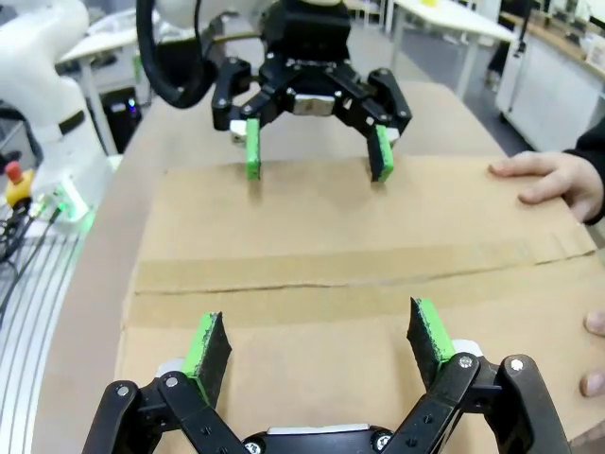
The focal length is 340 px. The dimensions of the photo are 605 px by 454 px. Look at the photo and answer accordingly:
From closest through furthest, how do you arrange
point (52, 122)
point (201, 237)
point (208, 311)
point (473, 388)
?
point (473, 388)
point (208, 311)
point (201, 237)
point (52, 122)

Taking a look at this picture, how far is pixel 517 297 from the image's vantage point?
186mm

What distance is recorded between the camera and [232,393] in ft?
0.491

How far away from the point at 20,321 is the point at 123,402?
536 mm

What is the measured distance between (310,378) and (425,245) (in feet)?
0.379

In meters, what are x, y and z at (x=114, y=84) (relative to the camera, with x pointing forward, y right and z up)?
(2.318, -1.518, 1.208)

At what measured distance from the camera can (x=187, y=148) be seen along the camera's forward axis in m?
0.480

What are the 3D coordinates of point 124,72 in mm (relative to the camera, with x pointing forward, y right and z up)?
(2495, -1554, 1409)

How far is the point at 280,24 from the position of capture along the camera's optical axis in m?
0.230

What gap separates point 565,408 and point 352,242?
16.7 centimetres

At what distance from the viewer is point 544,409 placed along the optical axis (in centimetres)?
6.7

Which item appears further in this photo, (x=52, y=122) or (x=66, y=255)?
(x=66, y=255)

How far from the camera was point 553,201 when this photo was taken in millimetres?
251

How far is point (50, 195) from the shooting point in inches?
20.08

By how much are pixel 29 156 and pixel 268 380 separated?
272.1 cm

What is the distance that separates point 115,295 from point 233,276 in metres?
0.188

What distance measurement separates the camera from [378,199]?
244 mm

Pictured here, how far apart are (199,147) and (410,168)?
326 mm

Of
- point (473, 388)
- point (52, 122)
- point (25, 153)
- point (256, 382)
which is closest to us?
point (473, 388)

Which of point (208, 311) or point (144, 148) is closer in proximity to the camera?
point (208, 311)

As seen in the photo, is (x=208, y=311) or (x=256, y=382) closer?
(x=256, y=382)

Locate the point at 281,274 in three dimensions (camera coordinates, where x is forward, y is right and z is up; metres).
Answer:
(0.198, -0.013, -0.023)

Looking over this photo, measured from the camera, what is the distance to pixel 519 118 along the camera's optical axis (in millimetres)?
2126
